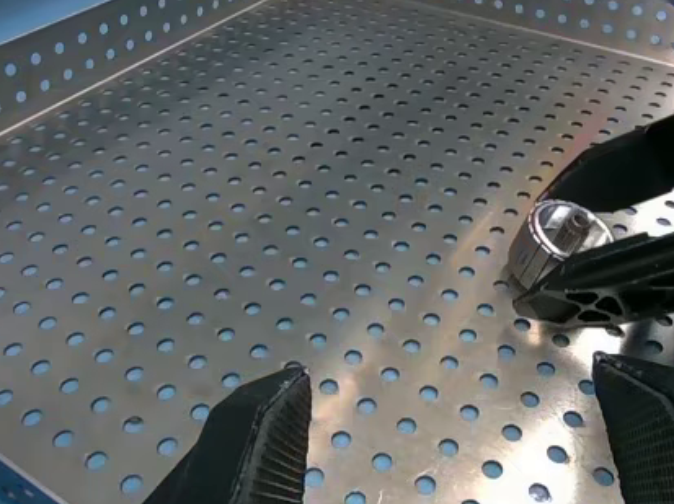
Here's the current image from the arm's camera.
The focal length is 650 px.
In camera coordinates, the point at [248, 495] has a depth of 7.0 cm.
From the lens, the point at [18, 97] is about 34.7 cm away.
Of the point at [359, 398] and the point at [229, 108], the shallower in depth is the point at [359, 398].
